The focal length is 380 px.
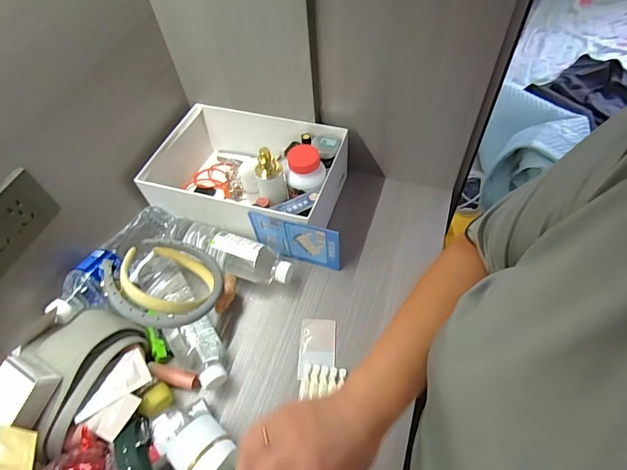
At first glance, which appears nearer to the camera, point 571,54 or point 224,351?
point 224,351

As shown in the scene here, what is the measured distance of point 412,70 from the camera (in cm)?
62.1

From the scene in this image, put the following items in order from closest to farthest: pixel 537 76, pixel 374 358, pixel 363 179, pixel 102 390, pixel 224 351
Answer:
1. pixel 374 358
2. pixel 102 390
3. pixel 224 351
4. pixel 363 179
5. pixel 537 76

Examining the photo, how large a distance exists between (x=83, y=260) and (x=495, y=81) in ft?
2.070

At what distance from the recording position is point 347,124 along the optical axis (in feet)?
2.199

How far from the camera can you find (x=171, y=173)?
77.8 cm

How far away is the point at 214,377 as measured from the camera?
1.595 feet

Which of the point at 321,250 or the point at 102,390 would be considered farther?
the point at 321,250

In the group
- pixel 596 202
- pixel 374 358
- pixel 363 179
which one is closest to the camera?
pixel 596 202

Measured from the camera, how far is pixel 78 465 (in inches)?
16.12

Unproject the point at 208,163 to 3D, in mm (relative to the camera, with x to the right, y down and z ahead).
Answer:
(-215, -148, 783)

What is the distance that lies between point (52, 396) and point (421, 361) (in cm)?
41.0

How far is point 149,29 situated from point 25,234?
0.354 m

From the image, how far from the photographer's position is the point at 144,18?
57.2 cm

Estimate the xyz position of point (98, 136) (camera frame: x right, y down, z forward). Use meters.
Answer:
(-0.334, -0.154, 0.591)

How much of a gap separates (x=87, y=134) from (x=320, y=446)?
1.800 ft

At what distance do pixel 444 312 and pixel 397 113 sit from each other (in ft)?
1.390

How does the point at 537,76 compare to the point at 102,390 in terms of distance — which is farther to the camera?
the point at 537,76

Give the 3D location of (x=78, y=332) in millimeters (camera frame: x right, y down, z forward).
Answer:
(-304, 126, 493)

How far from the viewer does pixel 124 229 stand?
61.1cm

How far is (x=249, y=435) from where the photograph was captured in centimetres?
31.4

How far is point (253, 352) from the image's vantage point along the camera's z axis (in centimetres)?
54.0

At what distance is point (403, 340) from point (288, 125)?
0.448m
